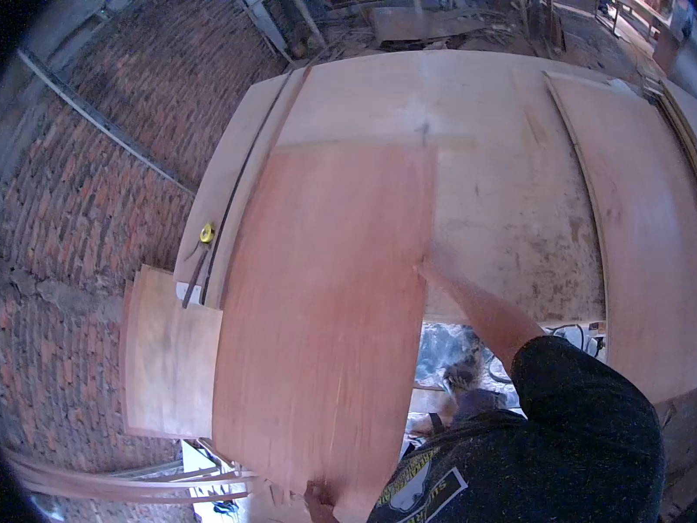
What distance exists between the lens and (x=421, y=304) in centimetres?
64.6

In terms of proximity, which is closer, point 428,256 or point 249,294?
point 428,256

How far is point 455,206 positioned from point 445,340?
0.875 m

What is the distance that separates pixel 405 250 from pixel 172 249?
190.6 cm

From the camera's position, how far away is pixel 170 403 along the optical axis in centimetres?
136.2

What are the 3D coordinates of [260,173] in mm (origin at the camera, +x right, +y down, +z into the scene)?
(-350, -346, 981)

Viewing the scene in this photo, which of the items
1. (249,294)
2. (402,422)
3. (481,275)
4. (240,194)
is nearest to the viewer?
(402,422)

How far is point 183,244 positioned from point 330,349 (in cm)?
82.7

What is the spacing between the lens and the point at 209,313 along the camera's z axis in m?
1.710

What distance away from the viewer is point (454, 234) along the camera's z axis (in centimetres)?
68.0

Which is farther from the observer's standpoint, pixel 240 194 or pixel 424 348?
pixel 424 348

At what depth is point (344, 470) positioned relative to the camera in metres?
0.556

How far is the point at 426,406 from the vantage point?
48.24 inches

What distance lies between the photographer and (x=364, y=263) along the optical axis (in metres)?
0.737

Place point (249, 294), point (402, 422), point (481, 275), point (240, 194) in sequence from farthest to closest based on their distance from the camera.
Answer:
1. point (240, 194)
2. point (249, 294)
3. point (481, 275)
4. point (402, 422)

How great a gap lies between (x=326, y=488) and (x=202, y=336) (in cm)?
145.3

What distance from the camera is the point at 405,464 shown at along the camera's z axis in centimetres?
31.5

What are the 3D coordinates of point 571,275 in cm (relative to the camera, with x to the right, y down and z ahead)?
(60.0, 3.6, 53.9)

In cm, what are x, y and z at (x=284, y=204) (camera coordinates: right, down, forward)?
(-22.2, -19.6, 89.5)

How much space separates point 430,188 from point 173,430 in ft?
7.042

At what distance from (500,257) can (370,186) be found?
0.440 m

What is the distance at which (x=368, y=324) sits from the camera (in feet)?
2.219
